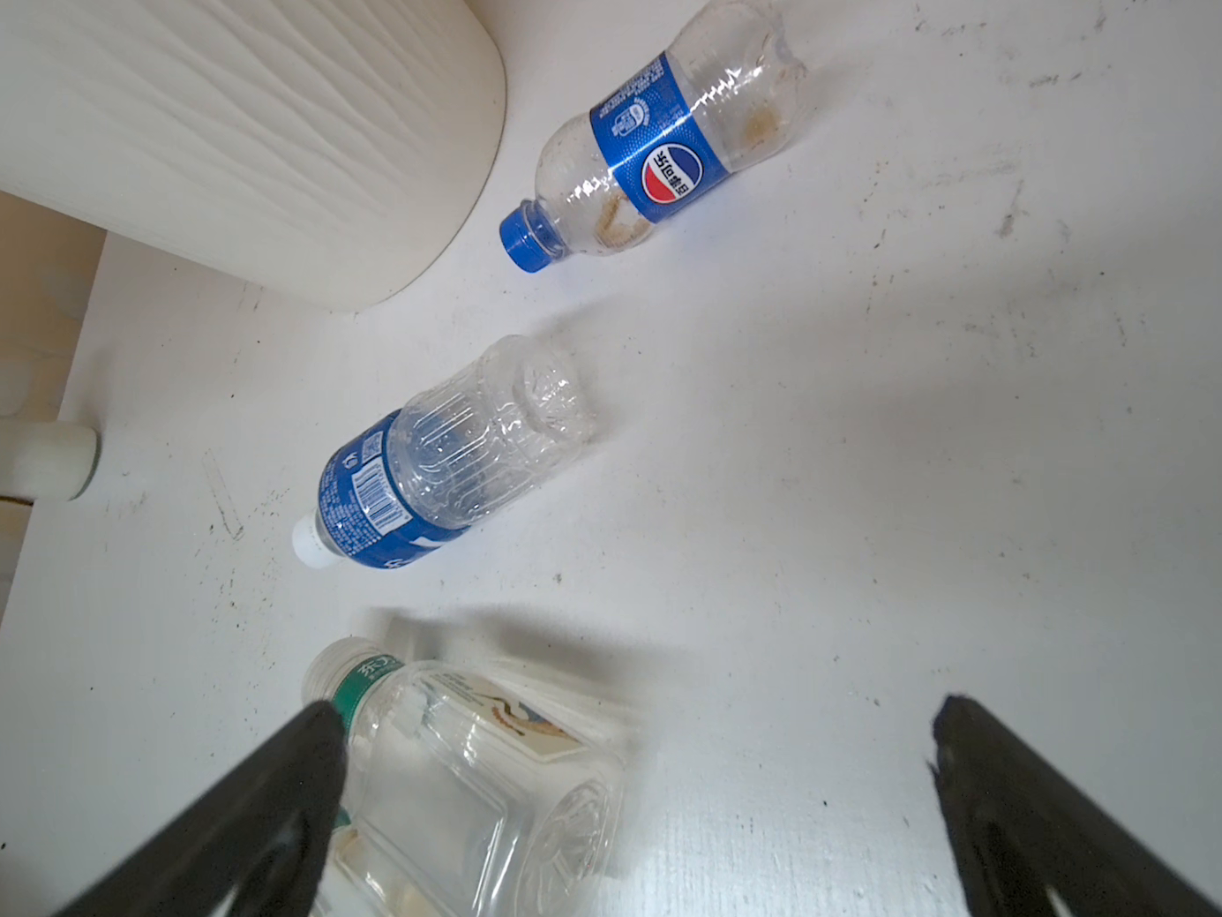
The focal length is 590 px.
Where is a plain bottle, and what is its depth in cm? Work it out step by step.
Location: (705, 111)
Edges: (519, 265), (785, 41)
Apparent size = √((785 - 519)² + (265 - 41)²) = 348 px
Actual size ≈ 15.1 cm
Distance from the camera = focal length · actual size / apparent size = 590 · 15.1 / 348 = 25.6 cm
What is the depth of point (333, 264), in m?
0.345
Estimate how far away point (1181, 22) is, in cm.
21.5
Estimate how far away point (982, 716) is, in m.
0.085
